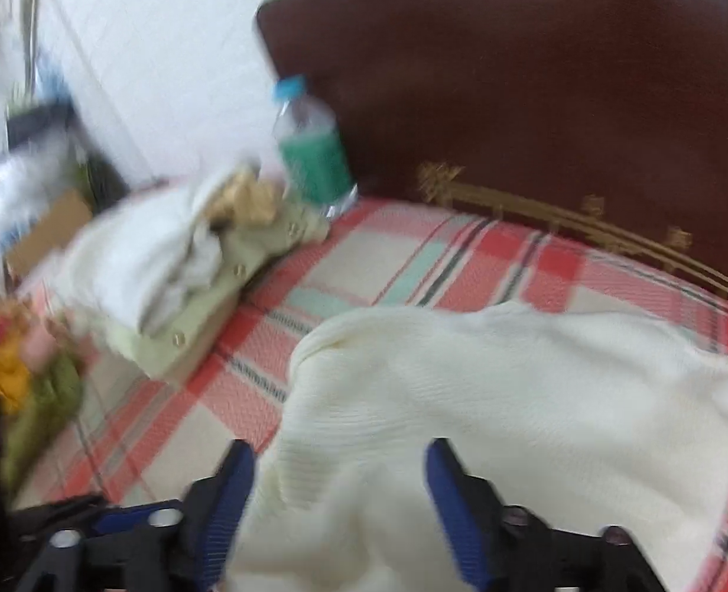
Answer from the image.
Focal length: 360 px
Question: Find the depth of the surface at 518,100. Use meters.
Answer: The camera is separated from the surface at 518,100 by 0.223 m.

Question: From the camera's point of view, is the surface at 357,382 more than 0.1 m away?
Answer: yes

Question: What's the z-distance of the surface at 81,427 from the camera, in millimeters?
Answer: The distance between the lens and the surface at 81,427 is 295 mm.

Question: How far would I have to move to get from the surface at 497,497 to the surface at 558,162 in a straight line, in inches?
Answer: A straight line from the surface at 497,497 to the surface at 558,162 would be 9.9 in long.

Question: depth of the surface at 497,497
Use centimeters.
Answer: The z-distance from the camera to the surface at 497,497 is 7.6 cm.

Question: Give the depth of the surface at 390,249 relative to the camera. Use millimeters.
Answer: The distance from the camera to the surface at 390,249 is 311 mm.

